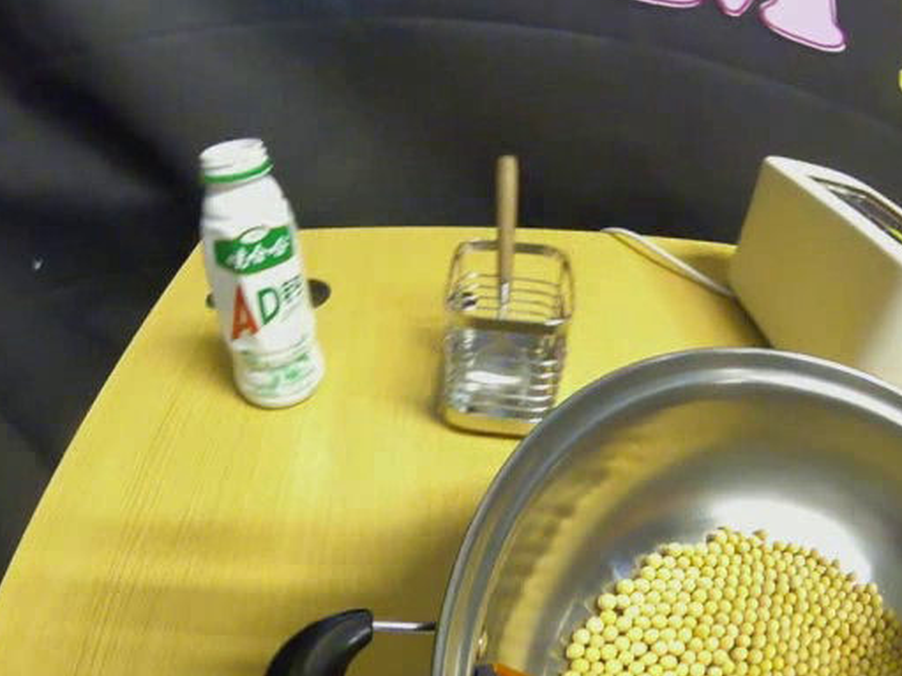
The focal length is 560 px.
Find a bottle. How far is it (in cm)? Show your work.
Pixel: (260, 277)
Endpoints: (208, 284), (303, 264)
Span in the image = √((303 - 208)² + (284 - 264)²) = 97 px
Real span ≈ 6.0 cm
Depth = focal length · real span / span in the image = 560 · 6.0 / 97 = 34.6 cm
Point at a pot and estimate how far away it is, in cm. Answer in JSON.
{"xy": [747, 549], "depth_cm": 20.2}
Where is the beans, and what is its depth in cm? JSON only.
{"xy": [747, 666], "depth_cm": 16.3}
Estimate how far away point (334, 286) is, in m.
0.52
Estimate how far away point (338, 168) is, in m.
0.59
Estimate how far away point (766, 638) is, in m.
0.17
